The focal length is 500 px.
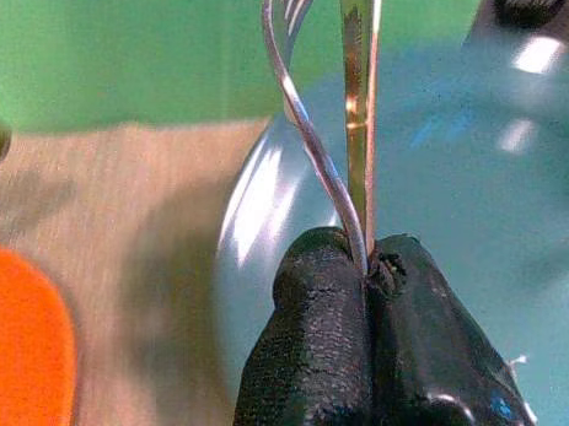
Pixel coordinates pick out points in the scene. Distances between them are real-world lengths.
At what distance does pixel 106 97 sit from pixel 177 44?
5.1 cm

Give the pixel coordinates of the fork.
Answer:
(304, 125)

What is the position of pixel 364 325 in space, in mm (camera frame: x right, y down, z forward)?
(11, 16, 70)

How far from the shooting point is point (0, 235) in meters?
0.248

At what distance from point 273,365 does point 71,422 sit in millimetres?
150

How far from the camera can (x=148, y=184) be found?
0.909 feet

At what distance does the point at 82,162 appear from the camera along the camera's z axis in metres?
0.286

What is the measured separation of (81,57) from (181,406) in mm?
186

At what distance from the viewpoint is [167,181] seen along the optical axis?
0.920 ft

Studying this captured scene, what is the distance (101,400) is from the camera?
0.188m

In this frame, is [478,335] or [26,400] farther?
[26,400]

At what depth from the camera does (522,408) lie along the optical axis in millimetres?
60

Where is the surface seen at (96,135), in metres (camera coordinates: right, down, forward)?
(-0.109, -0.045, 0.299)

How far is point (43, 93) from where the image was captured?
27.6cm

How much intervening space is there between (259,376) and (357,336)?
1.4 cm

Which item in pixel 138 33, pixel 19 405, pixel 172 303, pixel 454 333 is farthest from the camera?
pixel 138 33

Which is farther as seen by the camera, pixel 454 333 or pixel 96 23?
pixel 96 23

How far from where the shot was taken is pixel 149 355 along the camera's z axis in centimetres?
20.2
